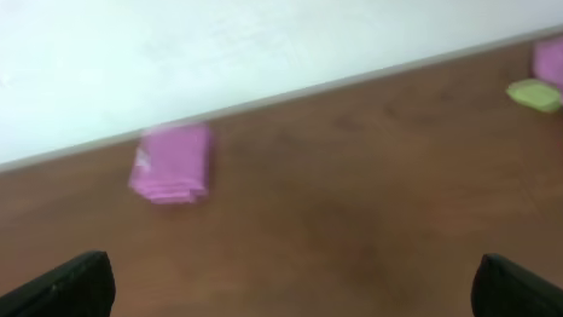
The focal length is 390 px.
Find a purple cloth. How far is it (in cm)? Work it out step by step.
Pixel: (172, 154)
Opposite edges: (134, 164), (207, 164)
Apparent size = 207 - 134 = 73 px
Physical size ≈ 12.2 cm
Distance from the camera = focal length * physical size / apparent size = 390 * 12.2 / 73 = 65.2 cm
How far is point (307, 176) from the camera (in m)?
0.659
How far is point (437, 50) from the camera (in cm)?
81.0
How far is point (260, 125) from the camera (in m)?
0.747
